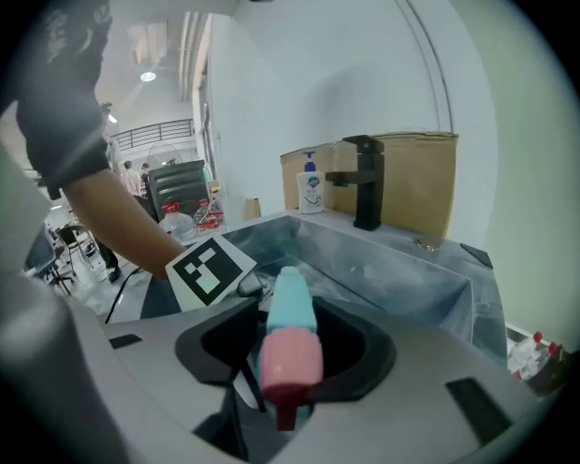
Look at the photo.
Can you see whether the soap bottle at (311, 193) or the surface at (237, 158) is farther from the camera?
the surface at (237, 158)
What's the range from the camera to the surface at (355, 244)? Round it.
about 10 in
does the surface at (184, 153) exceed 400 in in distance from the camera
no
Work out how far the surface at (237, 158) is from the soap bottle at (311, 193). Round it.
about 41 in
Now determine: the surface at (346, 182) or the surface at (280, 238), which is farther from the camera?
the surface at (280, 238)
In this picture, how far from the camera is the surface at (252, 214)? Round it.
about 42 in
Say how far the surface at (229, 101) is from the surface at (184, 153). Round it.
about 184 in
